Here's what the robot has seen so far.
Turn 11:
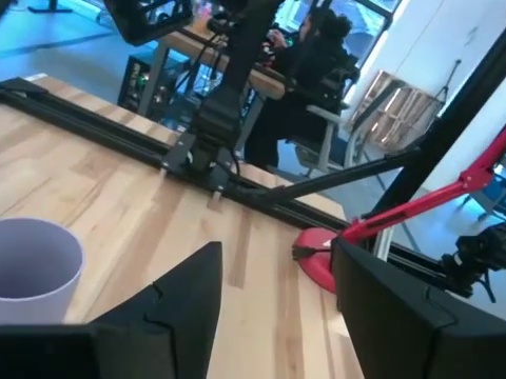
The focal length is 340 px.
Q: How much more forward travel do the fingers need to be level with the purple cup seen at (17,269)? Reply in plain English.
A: The axial distance from the jaws to the purple cup seen at (17,269) is 5.2 inches.
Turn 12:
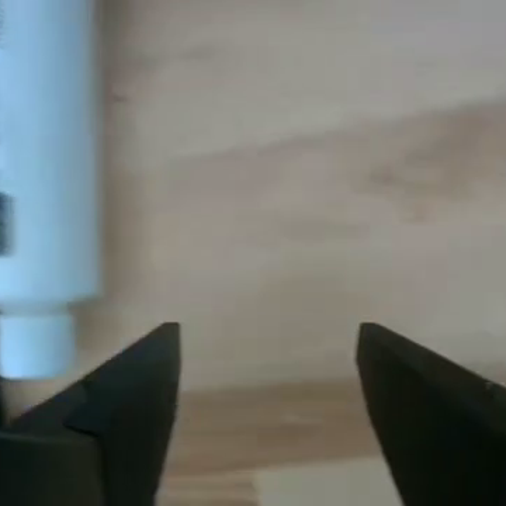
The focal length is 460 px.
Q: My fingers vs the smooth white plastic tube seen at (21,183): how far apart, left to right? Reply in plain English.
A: To be in line with the smooth white plastic tube seen at (21,183), the fingertips should slide 3.1 inches left.
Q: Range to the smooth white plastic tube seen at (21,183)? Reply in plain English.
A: The estimated depth of the smooth white plastic tube seen at (21,183) from the camera is 5.6 inches.
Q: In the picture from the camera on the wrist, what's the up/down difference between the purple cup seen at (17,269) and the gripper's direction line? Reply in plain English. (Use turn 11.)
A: In the end effector frame, the vertical misalignment between the approach axis and the purple cup seen at (17,269) is 3.7 inches down.
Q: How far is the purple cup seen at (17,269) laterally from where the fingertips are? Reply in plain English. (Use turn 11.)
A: The side-to-side move that centers the gripper on the purple cup seen at (17,269) is 7.8 inches left.
